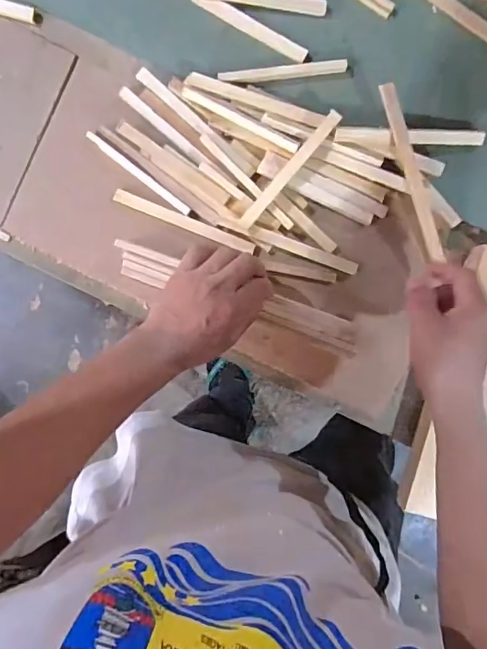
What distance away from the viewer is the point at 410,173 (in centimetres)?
51.2

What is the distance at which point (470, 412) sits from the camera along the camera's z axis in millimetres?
408

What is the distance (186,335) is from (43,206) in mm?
248

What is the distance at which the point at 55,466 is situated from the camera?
0.39m

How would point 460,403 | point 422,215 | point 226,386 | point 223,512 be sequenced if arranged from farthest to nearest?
1. point 226,386
2. point 422,215
3. point 460,403
4. point 223,512

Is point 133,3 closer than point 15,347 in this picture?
Yes

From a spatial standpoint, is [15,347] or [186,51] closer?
[186,51]

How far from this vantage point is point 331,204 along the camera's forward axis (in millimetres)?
527

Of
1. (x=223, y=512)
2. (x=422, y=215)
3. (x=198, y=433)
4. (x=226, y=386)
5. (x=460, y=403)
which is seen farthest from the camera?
(x=226, y=386)

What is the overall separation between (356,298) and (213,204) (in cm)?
19.6

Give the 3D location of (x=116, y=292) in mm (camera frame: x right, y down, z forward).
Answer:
(-149, -37, 560)

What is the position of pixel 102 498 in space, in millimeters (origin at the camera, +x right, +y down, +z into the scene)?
(-141, 174, 479)

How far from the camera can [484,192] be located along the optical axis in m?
0.55

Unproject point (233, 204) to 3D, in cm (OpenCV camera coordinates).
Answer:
(-1.1, -13.3, 52.9)

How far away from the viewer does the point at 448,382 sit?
42.0 centimetres

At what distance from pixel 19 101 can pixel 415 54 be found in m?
0.43

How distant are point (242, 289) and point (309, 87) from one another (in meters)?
0.24

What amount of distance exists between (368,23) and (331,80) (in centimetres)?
6.8

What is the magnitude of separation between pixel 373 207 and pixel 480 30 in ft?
0.70

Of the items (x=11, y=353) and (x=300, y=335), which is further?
(x=11, y=353)

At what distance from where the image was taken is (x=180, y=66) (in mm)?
522

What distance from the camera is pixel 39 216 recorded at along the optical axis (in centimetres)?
54.9

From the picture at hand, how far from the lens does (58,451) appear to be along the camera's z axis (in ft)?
1.29
